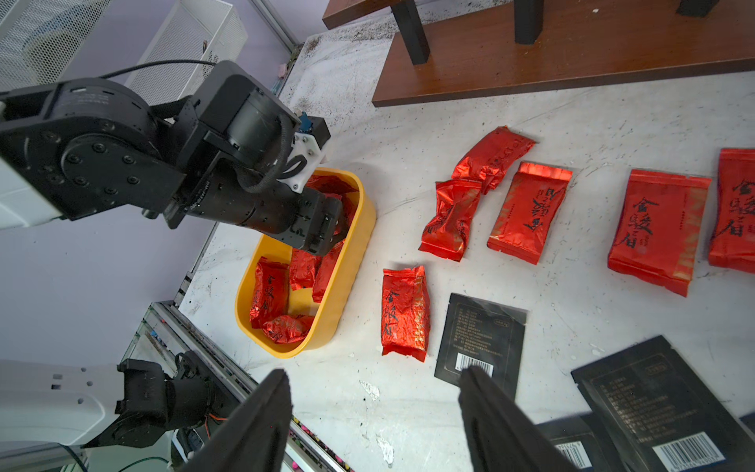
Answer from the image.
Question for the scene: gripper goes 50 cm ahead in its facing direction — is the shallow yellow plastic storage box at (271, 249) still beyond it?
no
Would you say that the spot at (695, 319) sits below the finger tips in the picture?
no
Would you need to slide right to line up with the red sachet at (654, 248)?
yes
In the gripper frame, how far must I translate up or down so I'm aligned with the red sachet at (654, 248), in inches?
down by 1.2 in
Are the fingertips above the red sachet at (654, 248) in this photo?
no
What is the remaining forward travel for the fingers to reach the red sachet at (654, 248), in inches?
5.7 in
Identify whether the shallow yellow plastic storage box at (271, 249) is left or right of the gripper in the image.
left
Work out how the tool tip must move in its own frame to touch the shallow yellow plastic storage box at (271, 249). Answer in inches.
left by 6.5 in, then down by 5.0 in, then forward by 11.9 in
